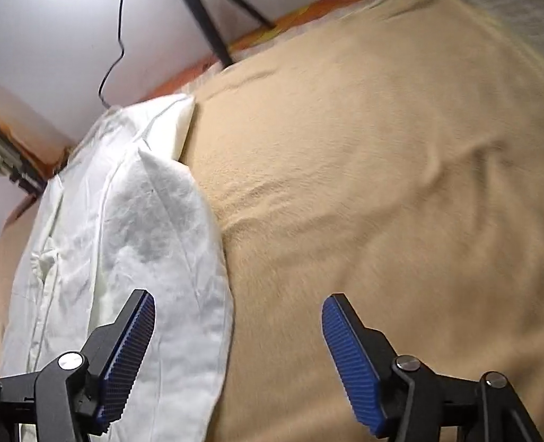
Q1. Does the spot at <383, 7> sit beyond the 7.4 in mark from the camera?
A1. Yes

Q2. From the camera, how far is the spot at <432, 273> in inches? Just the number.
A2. 5.8

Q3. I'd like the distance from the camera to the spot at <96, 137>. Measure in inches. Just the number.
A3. 16.9

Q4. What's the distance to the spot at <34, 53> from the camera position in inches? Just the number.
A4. 14.6

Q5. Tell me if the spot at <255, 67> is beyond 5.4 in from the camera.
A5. Yes

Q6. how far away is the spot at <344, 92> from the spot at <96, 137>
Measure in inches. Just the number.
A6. 14.5

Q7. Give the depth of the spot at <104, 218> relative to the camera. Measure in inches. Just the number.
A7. 9.3

